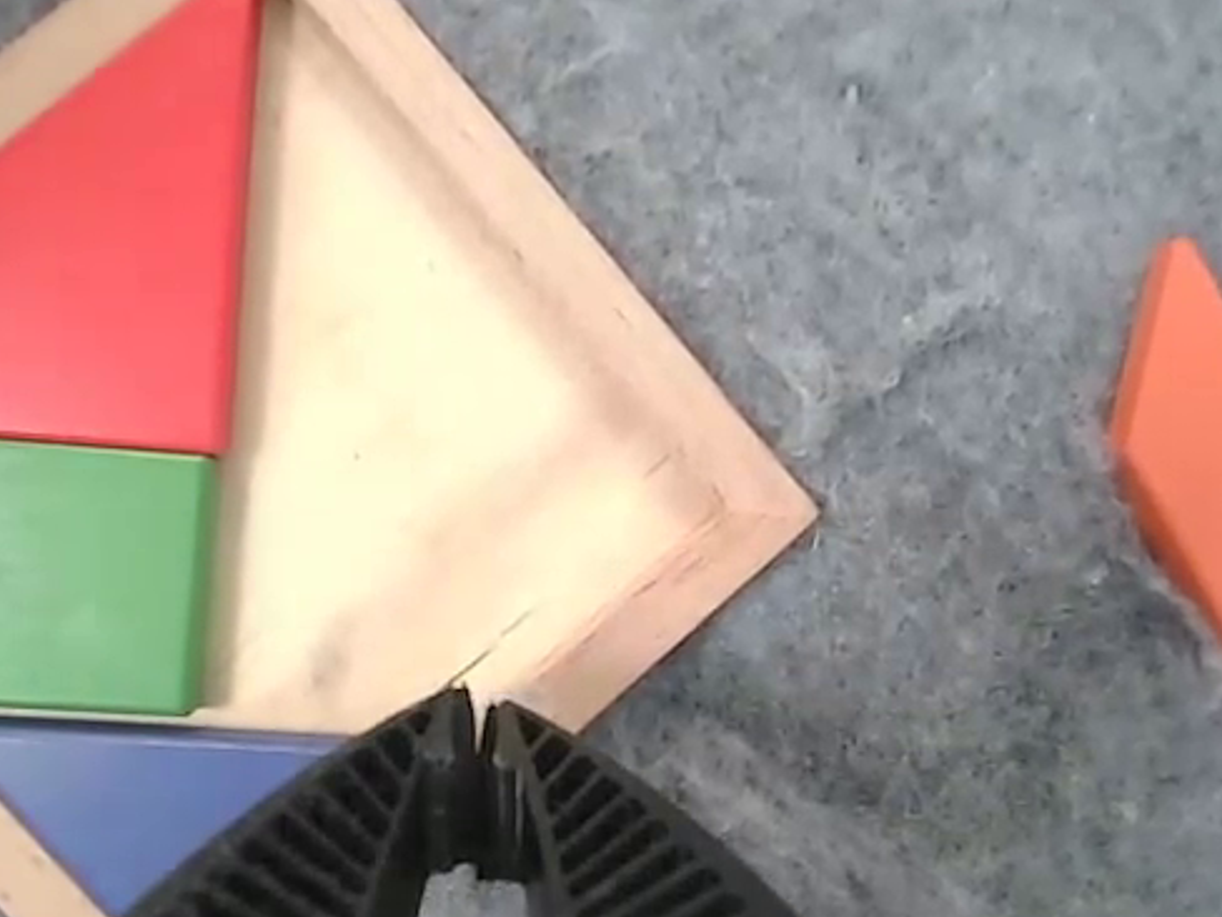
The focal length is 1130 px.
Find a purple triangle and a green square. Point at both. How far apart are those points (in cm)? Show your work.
Purple triangle: pixel (161, 800), depth: about 15.9 cm
Green square: pixel (68, 572), depth: about 15.6 cm
Gap across the image: about 3.4 cm
Depth gap = 15.9 - 15.6 = 0.3 cm
Straight-line distance = sqrt(gap across the image^2 + depth gap^2) = sqrt(3.4^2 + 0.3^2) = 3.4 cm
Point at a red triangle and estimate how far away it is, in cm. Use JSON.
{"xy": [63, 274], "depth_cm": 15.8}
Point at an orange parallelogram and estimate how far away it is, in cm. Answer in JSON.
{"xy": [1220, 502], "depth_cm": 17.5}
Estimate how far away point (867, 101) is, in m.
0.18
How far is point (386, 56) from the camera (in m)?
0.17
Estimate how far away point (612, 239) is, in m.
0.17
